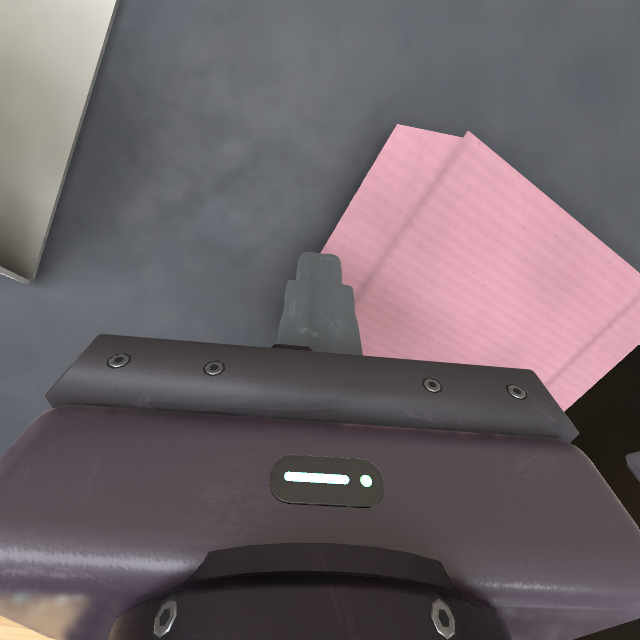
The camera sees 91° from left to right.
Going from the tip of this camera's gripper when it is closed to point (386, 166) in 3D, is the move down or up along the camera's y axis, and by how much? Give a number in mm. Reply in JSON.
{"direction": "up", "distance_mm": 69}

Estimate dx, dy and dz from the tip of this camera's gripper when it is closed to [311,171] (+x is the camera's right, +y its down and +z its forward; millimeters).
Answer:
(-5, -75, 51)

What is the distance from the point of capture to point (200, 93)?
190mm

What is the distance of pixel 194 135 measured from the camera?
0.646 ft

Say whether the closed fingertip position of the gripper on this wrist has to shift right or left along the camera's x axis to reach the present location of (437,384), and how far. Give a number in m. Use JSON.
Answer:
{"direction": "right", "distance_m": 0.028}

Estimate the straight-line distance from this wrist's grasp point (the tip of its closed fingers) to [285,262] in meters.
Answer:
0.075

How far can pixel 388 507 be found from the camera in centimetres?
5.1

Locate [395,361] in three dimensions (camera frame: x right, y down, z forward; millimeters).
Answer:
(19, 10, 79)

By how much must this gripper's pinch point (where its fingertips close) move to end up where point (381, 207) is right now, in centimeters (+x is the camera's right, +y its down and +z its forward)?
(4.1, -4.7, 4.2)

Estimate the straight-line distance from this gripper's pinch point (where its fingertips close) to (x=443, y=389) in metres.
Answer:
0.102

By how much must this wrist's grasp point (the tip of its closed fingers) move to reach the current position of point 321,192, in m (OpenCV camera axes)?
(0.002, -0.063, 0.056)

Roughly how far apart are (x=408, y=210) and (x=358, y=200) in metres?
0.034

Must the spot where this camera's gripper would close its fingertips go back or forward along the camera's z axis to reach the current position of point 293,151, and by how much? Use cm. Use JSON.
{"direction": "forward", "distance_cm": 4.5}

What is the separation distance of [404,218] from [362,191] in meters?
0.034

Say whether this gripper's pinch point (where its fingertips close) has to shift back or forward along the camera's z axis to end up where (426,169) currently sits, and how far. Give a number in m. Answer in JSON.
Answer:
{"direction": "forward", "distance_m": 0.035}

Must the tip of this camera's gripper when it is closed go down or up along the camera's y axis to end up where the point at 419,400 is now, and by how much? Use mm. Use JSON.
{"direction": "down", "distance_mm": 43}

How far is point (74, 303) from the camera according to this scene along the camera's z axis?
8.75 inches

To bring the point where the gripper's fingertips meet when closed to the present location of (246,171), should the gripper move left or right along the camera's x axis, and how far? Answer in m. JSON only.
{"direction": "left", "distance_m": 0.048}

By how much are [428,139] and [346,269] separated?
0.092 m

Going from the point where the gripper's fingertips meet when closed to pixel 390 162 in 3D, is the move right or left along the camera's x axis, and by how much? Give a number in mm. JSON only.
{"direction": "right", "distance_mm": 44}
